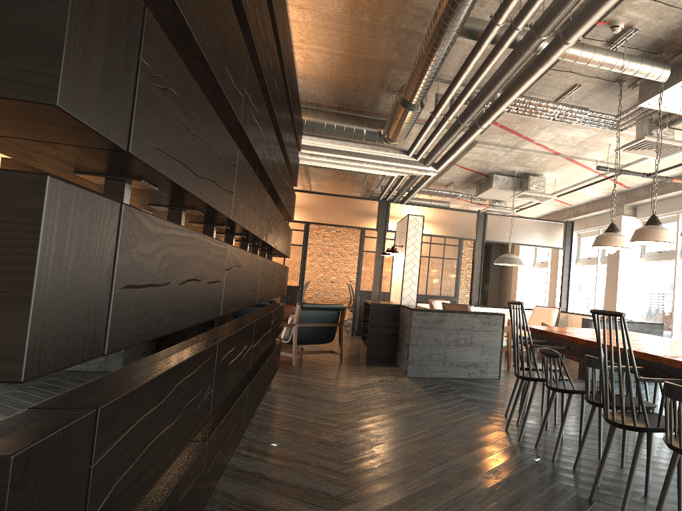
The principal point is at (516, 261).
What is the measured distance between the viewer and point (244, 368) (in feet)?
10.0

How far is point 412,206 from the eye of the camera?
10.9 m

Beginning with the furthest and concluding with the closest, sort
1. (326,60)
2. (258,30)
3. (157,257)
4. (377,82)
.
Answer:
(377,82) > (326,60) > (258,30) > (157,257)

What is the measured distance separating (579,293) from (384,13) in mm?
9286

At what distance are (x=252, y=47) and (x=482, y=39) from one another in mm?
1625

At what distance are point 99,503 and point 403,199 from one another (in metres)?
9.74

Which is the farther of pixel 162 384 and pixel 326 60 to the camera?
pixel 326 60

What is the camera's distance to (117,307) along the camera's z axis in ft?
3.52

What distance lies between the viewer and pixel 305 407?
4.69 metres

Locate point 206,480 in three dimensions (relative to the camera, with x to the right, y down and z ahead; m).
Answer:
(-1.23, 0.88, 2.21)

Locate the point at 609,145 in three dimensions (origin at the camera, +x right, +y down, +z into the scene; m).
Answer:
(1.20, -1.51, 7.20)

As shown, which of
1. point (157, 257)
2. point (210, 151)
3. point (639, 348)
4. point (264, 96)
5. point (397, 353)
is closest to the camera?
point (157, 257)

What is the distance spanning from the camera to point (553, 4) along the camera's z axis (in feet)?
10.4

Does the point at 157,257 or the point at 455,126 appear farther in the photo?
the point at 455,126

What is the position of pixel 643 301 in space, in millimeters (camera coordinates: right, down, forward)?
(2323, 744, 10124)

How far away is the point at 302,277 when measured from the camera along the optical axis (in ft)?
36.7

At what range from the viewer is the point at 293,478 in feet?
9.84

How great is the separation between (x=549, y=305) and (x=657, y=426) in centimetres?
1025

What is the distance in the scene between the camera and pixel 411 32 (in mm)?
4408

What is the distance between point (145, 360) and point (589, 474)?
2.65 m

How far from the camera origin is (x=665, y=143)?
18.7 feet

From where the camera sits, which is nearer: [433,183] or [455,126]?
[455,126]

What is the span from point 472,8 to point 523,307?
207cm
